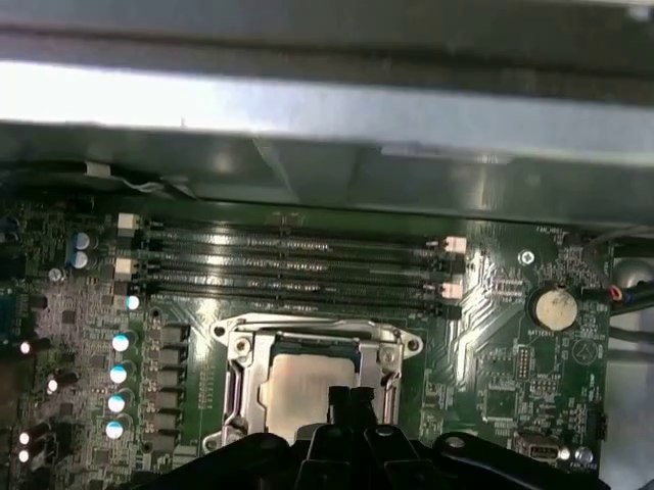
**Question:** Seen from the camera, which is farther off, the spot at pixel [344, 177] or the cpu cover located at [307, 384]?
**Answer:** cpu cover located at [307, 384]

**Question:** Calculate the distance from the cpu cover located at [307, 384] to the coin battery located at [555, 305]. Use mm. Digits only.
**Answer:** 123

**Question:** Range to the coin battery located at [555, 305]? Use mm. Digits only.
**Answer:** 191

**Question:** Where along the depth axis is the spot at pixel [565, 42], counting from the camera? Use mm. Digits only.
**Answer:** 48

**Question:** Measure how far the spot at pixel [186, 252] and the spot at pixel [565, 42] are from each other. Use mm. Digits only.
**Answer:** 178

